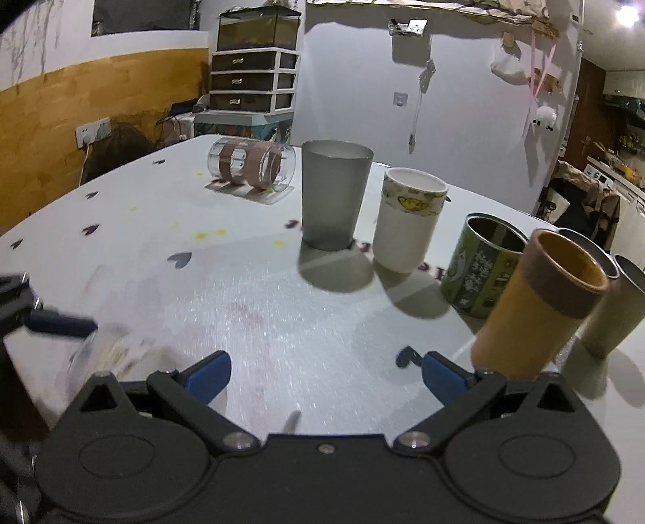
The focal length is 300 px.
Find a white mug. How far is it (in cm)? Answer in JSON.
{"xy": [413, 197], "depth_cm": 25.4}
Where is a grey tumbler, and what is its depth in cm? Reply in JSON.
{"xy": [334, 168], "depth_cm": 27.4}
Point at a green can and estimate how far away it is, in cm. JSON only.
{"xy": [489, 248], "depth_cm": 23.5}
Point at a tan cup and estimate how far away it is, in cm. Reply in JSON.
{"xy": [556, 284], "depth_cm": 14.5}
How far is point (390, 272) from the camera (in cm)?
32.0
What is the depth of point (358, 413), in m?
0.192
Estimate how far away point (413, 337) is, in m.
0.250
